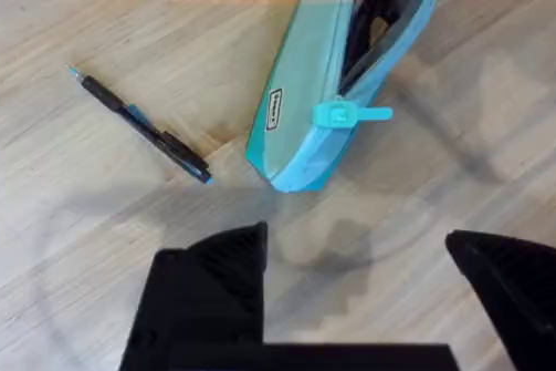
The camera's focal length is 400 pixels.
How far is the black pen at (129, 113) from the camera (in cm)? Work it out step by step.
Real span ≈ 14.6 cm
Edge pixels: (71, 66), (210, 177)
Span in the image = √((210 - 71)² + (177 - 66)²) = 178 px
Depth = focal length · real span / span in the image = 400 · 14.6 / 178 = 32.8 cm
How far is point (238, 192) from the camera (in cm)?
35.6
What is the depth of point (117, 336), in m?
0.33
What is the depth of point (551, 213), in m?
0.43
